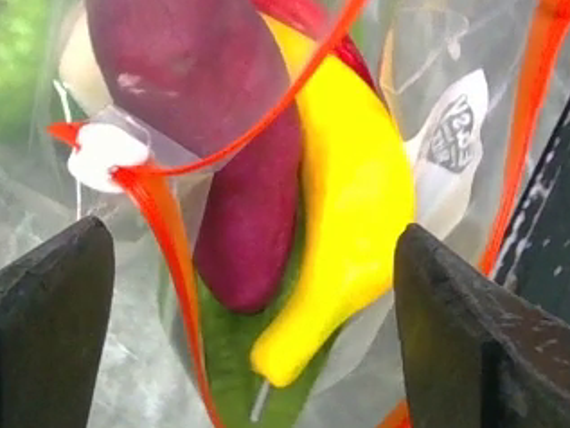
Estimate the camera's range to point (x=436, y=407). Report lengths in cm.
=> 10.8 cm or so.
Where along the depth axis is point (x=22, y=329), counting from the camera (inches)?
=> It's 3.9 in away.
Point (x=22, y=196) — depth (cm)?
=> About 33.7 cm from the camera.
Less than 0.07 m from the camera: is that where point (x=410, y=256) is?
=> no
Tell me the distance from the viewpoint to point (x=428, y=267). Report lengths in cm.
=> Its depth is about 11.7 cm.
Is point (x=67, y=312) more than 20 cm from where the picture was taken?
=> no
